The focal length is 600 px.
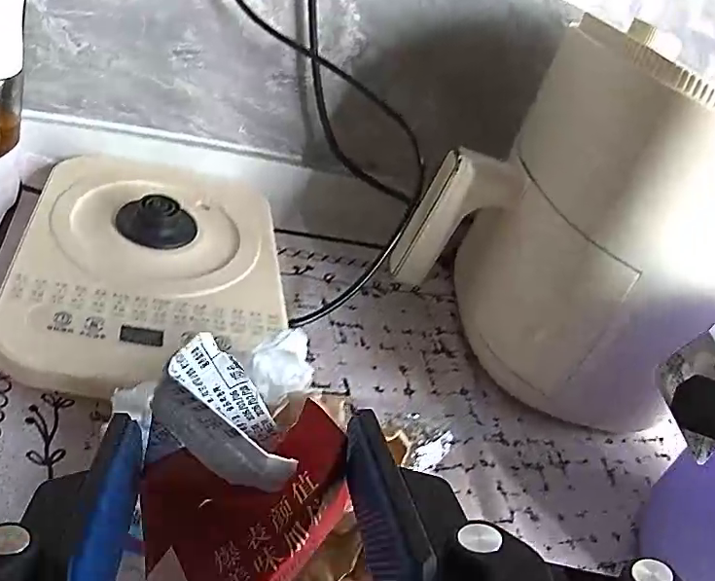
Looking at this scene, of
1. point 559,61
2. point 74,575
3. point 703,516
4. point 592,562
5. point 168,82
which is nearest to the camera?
point 74,575

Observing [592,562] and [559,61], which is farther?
[559,61]

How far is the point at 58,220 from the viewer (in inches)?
14.01

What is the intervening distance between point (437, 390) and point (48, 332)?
0.828 feet

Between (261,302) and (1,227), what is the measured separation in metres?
0.198

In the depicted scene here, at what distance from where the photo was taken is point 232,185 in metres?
0.462

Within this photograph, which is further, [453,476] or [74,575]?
[453,476]

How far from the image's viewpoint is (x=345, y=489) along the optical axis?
0.122 metres

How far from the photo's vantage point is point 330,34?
430mm

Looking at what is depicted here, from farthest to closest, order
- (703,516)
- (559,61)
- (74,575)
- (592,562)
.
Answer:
(559,61) > (592,562) > (703,516) > (74,575)

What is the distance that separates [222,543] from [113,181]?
36.0 cm

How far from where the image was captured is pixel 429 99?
0.483 metres

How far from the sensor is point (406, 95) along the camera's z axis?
0.476 metres

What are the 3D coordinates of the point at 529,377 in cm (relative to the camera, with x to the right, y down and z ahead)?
(12.0, 5.9, 40.0)

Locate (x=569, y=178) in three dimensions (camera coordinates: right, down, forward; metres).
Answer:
(0.137, -0.069, 0.360)

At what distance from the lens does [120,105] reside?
0.424 m

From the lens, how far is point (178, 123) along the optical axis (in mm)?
446

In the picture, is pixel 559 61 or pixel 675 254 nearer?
pixel 675 254

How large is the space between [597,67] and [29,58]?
403mm

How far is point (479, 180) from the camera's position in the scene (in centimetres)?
40.2

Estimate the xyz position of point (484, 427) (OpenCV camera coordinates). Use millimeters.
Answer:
(88, 91, 391)

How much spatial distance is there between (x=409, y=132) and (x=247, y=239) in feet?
0.569

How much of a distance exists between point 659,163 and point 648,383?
165 millimetres
